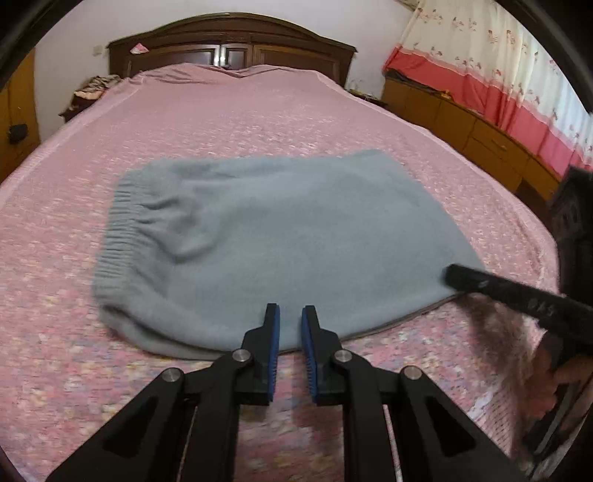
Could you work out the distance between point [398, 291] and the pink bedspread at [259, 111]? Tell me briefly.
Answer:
approx 473 mm
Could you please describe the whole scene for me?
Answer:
A folded grey garment lies on a bed with a pink patterned cover, with a dark wooden headboard behind it. Wooden cabinets and a white and pink curtain are on the right, and black gripper jaws reach in from the bottom. Part of a hand and a black device can also be seen at the right edge.
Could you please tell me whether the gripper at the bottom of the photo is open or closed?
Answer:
Slightly open.
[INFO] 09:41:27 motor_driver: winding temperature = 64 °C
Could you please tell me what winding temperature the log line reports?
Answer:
The log line reports a winding temperature of 64 °C.
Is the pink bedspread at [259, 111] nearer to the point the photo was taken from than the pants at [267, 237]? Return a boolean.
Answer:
false
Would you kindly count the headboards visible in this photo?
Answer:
There is one headboard in the photo.
